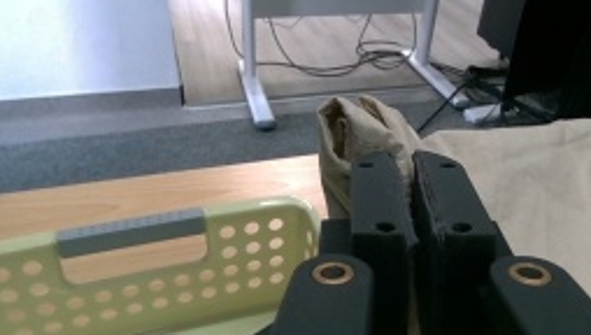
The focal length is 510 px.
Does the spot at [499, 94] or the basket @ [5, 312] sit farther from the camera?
spot at [499, 94]
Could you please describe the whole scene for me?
A black gripper is positioned over a wooden surface, with beige fabric at and beside its jaws. A light green plastic basket with a grey handle is on the left. In the background, there is a desk with metal legs and tangled cables on the floor.
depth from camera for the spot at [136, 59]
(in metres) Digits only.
1.8
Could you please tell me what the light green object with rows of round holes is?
It is a plastic basket with a grey handle.
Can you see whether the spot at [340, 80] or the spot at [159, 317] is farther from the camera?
spot at [340, 80]
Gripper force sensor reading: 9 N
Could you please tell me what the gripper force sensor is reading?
The gripper force sensor is reading 9 N.
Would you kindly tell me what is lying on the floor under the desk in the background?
Some dark cables are lying on the floor under the desk.
